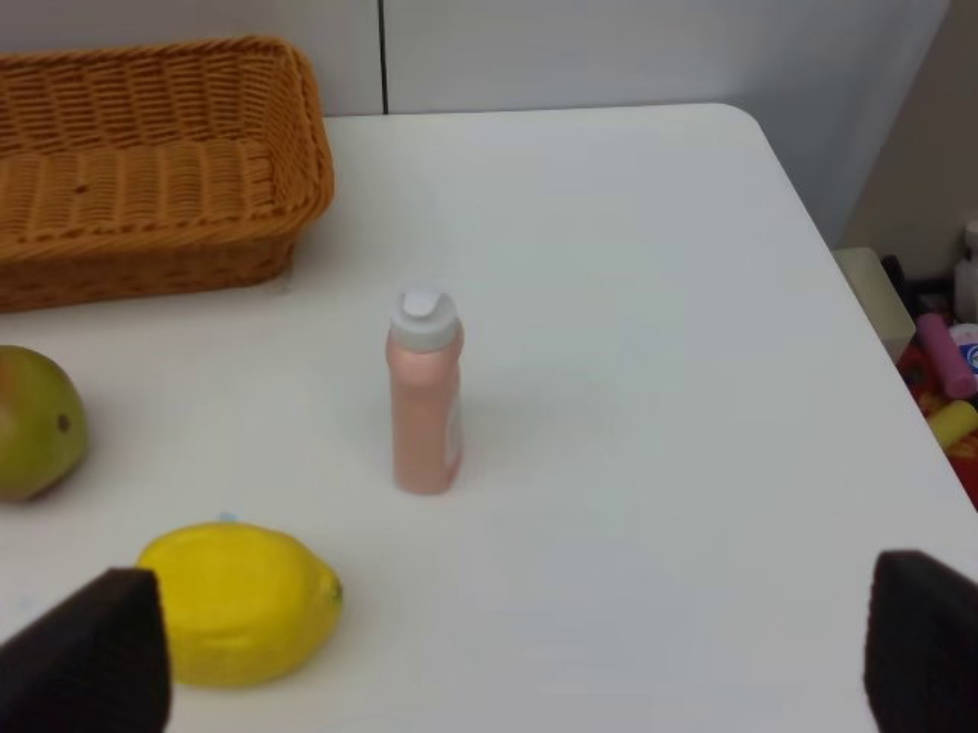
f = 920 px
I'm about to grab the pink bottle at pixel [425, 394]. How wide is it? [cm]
3.1
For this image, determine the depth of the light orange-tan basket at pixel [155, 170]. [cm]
60.7
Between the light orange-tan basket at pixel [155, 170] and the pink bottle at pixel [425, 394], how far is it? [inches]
12.2
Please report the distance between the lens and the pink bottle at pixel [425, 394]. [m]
0.407
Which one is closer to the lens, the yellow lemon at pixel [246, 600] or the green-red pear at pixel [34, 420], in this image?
yellow lemon
